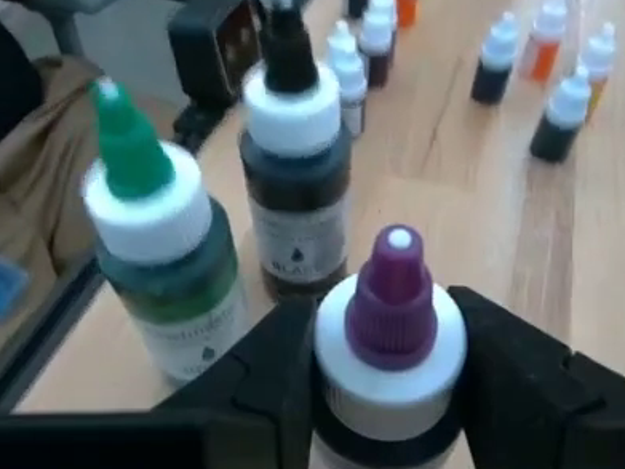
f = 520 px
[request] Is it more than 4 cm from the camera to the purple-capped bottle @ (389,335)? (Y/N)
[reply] Y.
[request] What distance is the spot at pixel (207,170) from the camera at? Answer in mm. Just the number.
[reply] 262
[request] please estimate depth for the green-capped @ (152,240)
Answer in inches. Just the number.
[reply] 4.8
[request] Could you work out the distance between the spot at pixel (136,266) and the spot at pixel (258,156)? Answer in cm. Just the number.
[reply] 4.8
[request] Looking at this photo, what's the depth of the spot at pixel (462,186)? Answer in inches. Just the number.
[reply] 9.9
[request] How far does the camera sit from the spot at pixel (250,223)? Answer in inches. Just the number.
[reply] 9.4
